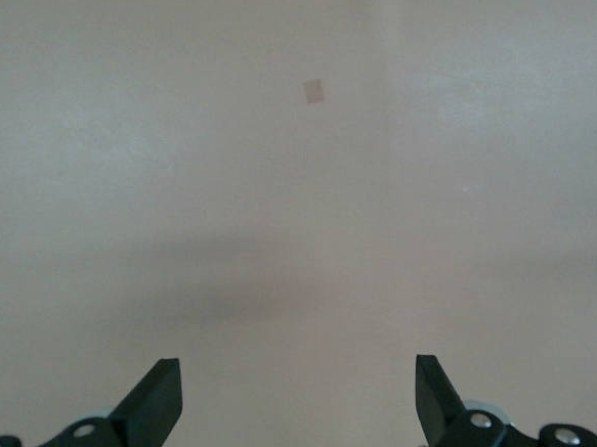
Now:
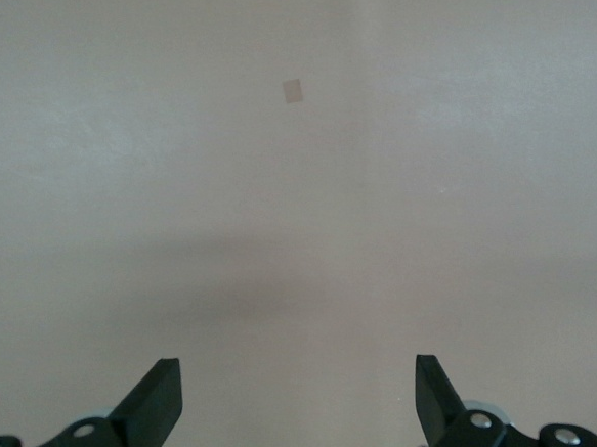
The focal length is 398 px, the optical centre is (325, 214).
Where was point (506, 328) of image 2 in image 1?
[530, 327]
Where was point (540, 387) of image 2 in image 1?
[565, 385]
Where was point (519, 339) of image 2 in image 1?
[544, 337]
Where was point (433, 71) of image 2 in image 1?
[455, 68]
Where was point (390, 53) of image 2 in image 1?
[412, 52]
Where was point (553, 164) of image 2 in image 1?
[576, 160]
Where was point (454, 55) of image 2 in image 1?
[476, 53]
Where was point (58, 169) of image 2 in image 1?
[77, 173]
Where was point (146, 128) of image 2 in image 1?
[166, 131]
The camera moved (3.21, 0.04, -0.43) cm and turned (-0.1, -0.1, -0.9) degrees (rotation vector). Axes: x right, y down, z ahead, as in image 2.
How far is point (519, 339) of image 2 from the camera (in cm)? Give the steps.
Match in image 1: (544, 337)
Lens distortion: small
Without the rotation = (544, 337) rotated by (0.1, 0.1, 0.9) degrees = (543, 340)
Shift in x = 543 - 519 = 24 px
Pixels from centre = 543 - 325 = 218 px
Depth = (focal length * move right - pixels from centre * move ahead) / shift = (398 * 3.21 - 218 * (-0.43)) / 24 = (1277.58 - (-93.74)) / 24 = 1371.32 / 24 = 57.1 cm
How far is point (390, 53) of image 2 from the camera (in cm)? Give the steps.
Match in image 1: (412, 52)
Lens distortion: small
Without the rotation = (412, 52) rotated by (0.1, 0.1, 0.9) degrees = (415, 53)
Shift in x = 415 - 390 = 25 px
Pixels from centre = 415 - 325 = 90 px
Depth = (focal length * move right - pixels from centre * move ahead) / shift = (398 * 3.21 - 90 * (-0.43)) / 25 = (1277.58 - (-38.7)) / 25 = 1316.28 / 25 = 52.7 cm
